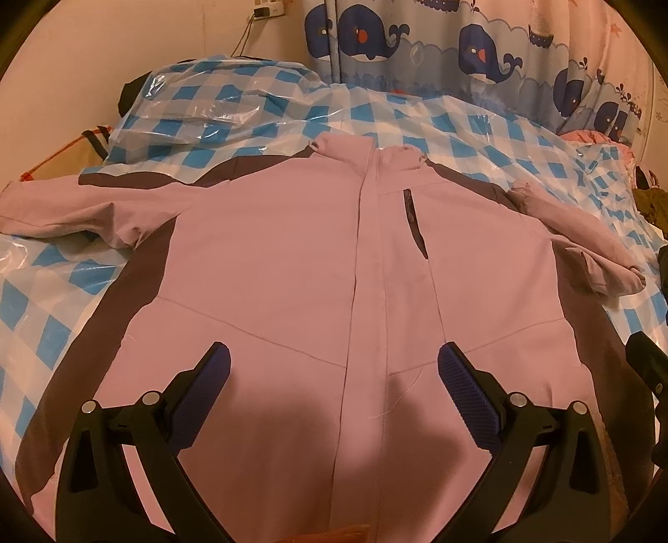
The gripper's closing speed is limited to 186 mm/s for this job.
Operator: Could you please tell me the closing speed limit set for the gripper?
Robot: 186 mm/s
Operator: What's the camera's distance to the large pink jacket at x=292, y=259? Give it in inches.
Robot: 9.4
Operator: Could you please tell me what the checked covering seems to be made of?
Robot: It seems to be made of shiny, partly clear plastic.
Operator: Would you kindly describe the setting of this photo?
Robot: It is an indoor room with a plain wall and a curtain with a whale pattern.
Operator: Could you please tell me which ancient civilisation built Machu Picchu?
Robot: Machu Picchu was built by the Inca civilisation.
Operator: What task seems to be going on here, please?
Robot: Handling or folding a garment
